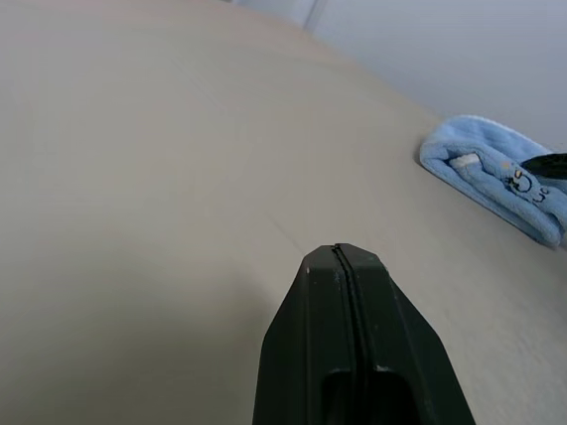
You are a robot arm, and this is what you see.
Q1. Distance of the spot at pixel [530, 148] from the lens in cm?
A1. 39.1 cm

Q2. depth from camera for the spot at pixel [527, 145]
Use cm.
A2. 39.2 cm

Q3. Estimate depth: the spot at pixel [280, 315]. Use cm.
A3. 7.2 cm

Q4. Guess how far the spot at pixel [329, 23] is from the lens. Use cm.
A4. 86.2 cm

